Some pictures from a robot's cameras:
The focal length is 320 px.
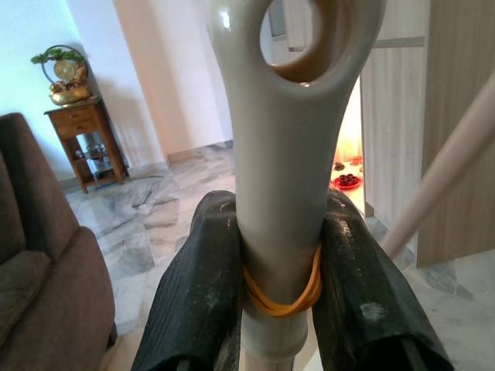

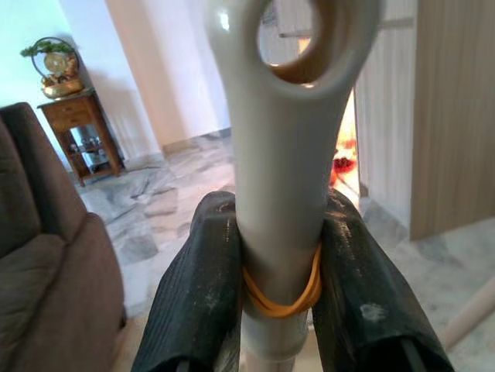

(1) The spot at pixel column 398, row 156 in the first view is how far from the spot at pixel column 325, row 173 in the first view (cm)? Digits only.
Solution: 114.0
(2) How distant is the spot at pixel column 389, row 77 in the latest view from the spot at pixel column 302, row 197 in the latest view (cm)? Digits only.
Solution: 115.3
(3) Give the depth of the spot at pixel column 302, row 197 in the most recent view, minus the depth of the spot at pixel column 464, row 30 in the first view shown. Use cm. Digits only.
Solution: -74.3
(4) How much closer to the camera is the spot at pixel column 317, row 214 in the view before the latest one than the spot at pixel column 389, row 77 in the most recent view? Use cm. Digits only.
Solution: 98.8
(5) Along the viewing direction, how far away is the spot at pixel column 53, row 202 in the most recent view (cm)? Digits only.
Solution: 83.8
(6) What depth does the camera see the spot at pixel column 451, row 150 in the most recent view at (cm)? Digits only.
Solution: 102.8
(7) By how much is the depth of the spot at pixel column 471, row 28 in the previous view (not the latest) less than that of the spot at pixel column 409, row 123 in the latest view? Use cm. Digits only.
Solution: 19.5
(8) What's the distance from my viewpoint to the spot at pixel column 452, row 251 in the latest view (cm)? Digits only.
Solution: 109.4
